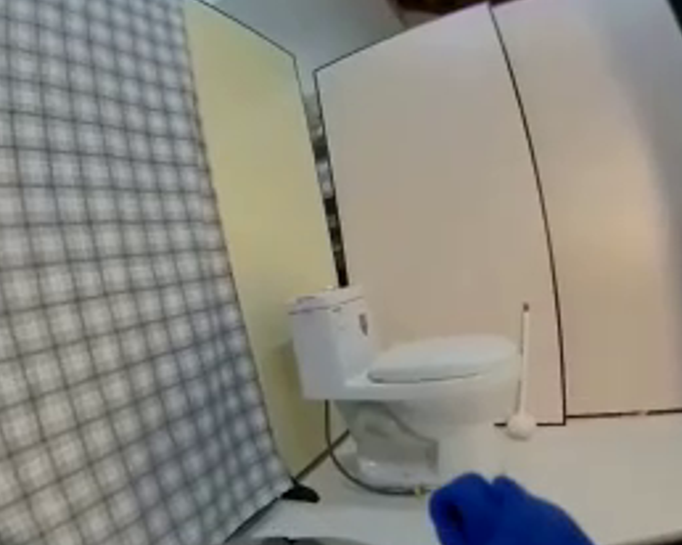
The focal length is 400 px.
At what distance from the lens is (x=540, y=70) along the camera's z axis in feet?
4.31

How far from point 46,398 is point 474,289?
4.429 feet

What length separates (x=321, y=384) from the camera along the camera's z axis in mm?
1100

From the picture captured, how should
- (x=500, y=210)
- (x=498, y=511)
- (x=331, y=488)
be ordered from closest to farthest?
(x=498, y=511), (x=331, y=488), (x=500, y=210)

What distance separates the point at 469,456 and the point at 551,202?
2.842 feet

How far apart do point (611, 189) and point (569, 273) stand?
0.31m

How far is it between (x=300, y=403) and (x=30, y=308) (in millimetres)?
882

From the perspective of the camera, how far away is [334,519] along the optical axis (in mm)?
944

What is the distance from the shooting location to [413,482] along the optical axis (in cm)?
104.7

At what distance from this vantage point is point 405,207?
156.2 cm

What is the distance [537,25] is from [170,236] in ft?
4.61

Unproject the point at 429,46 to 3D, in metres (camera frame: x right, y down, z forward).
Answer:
(0.350, -0.866, 1.495)

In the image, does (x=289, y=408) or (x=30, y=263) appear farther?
(x=289, y=408)

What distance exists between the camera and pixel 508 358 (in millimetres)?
1007

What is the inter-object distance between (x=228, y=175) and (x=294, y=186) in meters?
0.36

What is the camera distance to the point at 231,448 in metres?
0.93

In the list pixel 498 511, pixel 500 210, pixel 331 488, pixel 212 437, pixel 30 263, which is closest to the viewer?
pixel 498 511

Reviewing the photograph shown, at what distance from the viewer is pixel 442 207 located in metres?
1.50

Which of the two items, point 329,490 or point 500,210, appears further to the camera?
point 500,210

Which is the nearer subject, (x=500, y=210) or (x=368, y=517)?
(x=368, y=517)

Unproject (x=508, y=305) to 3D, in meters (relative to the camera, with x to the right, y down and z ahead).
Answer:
(0.592, 0.103, 1.394)

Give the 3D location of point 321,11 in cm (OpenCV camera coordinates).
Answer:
(-5.8, -122.2, 178.0)

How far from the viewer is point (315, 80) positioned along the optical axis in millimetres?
1695
